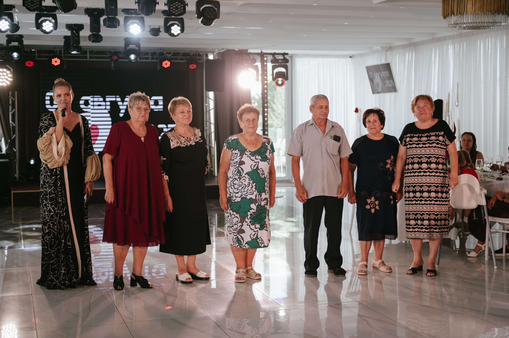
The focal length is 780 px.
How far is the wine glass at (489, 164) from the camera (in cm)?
891.6
